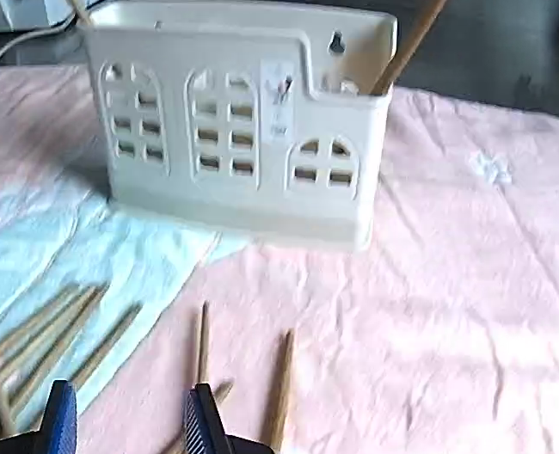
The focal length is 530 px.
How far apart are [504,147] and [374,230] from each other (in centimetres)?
21.8

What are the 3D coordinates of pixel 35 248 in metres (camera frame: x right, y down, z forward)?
(-0.169, 0.014, 0.342)

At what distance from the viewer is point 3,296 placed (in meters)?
0.304

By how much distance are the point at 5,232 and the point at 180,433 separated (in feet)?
0.707

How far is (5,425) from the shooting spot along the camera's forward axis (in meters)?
0.226

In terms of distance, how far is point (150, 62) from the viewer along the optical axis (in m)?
0.302

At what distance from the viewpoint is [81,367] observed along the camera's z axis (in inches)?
10.46

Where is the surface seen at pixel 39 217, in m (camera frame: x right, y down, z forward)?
(-0.181, -0.009, 0.373)

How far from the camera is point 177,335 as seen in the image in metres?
0.292

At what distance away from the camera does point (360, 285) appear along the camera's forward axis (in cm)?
33.1

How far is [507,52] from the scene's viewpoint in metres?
0.833

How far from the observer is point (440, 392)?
27.1 cm

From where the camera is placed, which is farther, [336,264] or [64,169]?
[64,169]

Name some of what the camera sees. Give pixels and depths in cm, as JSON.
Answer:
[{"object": "pink cloth", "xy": [512, 369], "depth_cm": 28.5}, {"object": "cream slotted utensil holder", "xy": [237, 129], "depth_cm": 31.8}]

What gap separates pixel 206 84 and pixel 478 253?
0.220m

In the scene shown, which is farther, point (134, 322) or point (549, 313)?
point (549, 313)

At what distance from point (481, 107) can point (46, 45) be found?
633 millimetres

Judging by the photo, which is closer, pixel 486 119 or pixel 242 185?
pixel 242 185
